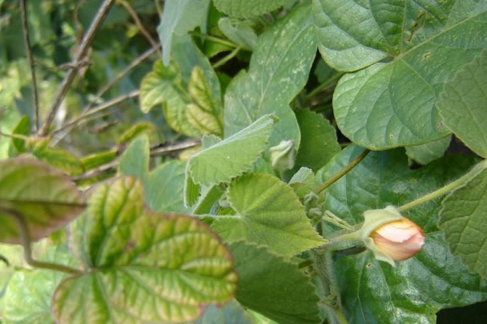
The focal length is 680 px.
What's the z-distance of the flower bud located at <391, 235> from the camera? 22.4 centimeters
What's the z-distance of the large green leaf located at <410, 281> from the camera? 26.4 centimeters
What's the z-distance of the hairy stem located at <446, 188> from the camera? 23.7 centimeters
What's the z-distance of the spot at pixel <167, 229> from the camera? 19.8 centimeters
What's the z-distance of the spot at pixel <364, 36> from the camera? 26.8 centimeters
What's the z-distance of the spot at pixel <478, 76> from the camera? 22.3 centimeters
